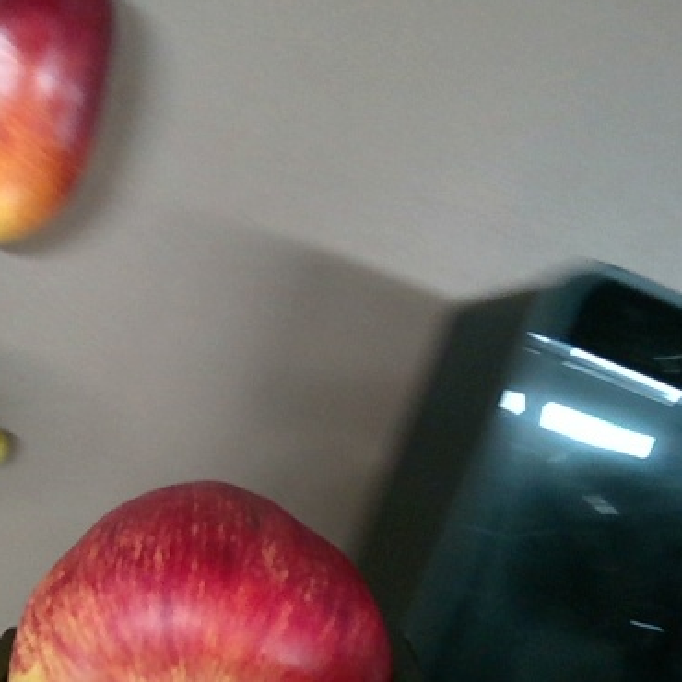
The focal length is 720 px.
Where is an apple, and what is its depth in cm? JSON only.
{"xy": [201, 670], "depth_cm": 11.7}
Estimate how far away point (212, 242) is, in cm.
33.8
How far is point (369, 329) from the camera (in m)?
0.349
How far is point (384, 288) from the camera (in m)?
0.345
